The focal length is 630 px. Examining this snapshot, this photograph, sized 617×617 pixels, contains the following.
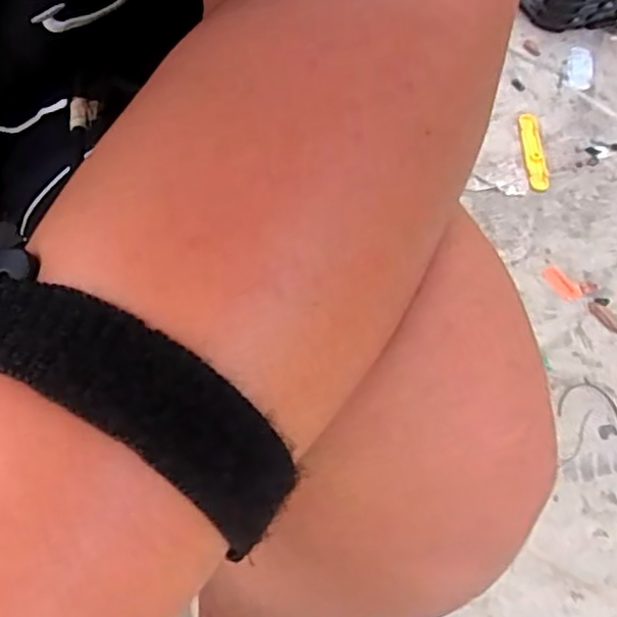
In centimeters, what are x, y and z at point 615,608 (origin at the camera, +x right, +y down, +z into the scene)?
(28.9, 28.6, 70.1)

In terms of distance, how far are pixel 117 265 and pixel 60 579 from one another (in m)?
0.056

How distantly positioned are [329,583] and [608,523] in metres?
0.606

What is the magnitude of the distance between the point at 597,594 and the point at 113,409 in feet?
2.346

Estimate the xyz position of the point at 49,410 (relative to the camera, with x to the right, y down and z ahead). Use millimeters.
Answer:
(-48, 18, 112)

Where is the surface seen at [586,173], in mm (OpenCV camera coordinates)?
(393, -203, 971)

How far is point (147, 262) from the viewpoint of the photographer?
121 millimetres

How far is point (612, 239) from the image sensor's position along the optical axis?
36.28 inches

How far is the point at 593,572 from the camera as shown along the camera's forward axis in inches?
28.05

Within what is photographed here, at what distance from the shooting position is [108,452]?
0.113 metres

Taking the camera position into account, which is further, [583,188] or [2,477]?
[583,188]

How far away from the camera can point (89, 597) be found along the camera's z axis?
110 millimetres

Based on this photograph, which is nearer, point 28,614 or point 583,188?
point 28,614

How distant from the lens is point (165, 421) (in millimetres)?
116

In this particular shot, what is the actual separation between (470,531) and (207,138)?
0.456 ft

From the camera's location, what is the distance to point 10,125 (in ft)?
0.999

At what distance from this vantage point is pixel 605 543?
0.727 meters

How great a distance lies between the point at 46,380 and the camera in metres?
0.112

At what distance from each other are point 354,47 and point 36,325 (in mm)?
91

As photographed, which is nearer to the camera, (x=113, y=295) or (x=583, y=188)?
(x=113, y=295)

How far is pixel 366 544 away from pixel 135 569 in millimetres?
99
